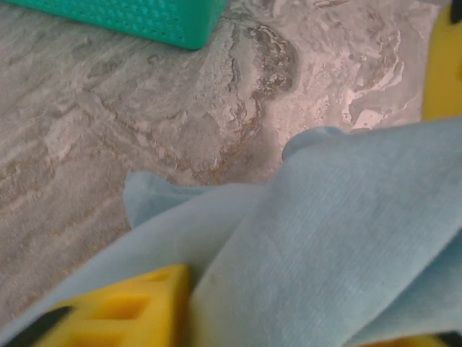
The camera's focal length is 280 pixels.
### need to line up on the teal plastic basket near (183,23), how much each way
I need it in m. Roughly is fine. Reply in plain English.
Roughly 0.05 metres left and 0.09 metres up.

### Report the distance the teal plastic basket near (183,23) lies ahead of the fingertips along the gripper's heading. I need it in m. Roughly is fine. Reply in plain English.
About 0.24 metres, forward only.

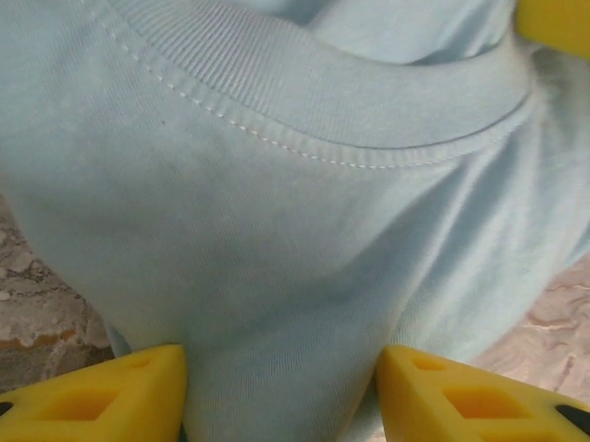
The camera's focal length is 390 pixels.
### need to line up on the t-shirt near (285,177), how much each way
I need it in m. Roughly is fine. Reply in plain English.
Roughly 0.00 metres right and 0.04 metres up.

